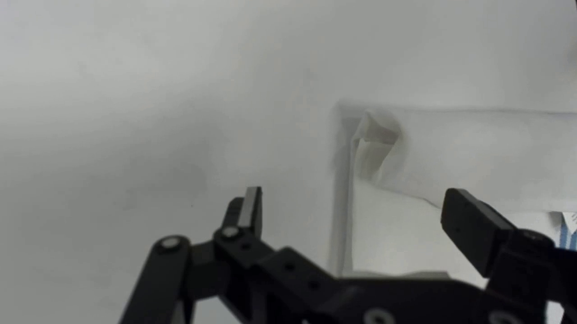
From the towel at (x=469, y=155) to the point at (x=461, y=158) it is 9 millimeters.
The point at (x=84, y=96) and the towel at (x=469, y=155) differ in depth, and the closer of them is the point at (x=84, y=96).
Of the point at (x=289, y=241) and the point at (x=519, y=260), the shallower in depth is the point at (x=519, y=260).
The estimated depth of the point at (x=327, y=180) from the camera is 258 millimeters.
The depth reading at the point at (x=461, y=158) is 286 millimeters.
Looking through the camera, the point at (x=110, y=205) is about 214 millimeters away.
